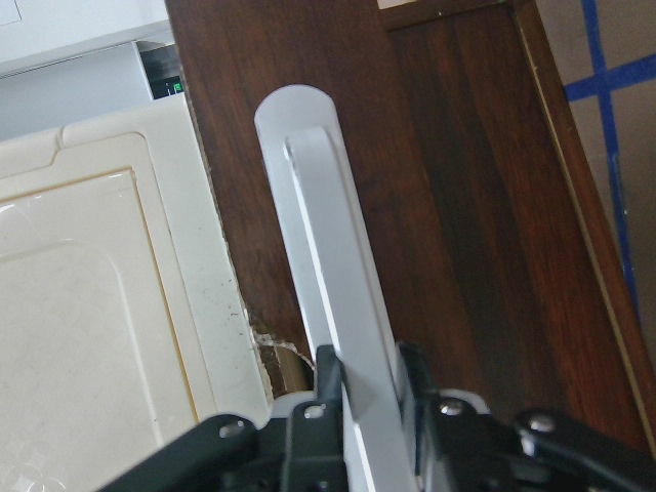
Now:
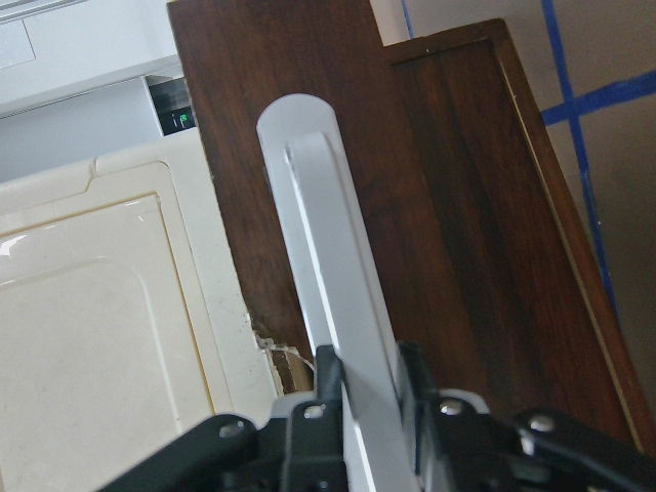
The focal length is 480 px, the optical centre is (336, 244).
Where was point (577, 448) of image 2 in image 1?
on the gripper
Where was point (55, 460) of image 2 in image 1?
[20, 463]
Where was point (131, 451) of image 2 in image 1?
[104, 453]
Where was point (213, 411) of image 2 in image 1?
[195, 411]
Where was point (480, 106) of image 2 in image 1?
[496, 77]
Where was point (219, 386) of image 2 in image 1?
[201, 385]
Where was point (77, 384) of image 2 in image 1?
[43, 380]
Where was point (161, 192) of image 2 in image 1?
[137, 167]
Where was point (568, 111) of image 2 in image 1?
[598, 85]
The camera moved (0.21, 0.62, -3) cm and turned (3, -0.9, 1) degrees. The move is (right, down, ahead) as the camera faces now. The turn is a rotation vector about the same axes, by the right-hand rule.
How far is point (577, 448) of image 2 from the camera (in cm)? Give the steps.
In image 1: it moves with the camera, so can't triangulate
Estimated depth ≈ 9.5 cm
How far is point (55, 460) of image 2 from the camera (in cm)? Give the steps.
In image 1: (20, 463)
Lens distortion: small
With the camera's turn undone = (20, 463) rotated by (-3, 0.9, -1) degrees = (27, 497)
Parallax in y = 497 - 460 = 37 px
Pixels from centre = 497 - 244 = 253 px
Depth = (focal length * move down - pixels from centre * move ahead) / parallax = (480 * 0.62 - 253 * (-3)) / 37 = (297.6 - (-759)) / 37 = 1056.6 / 37 = 28.6 cm
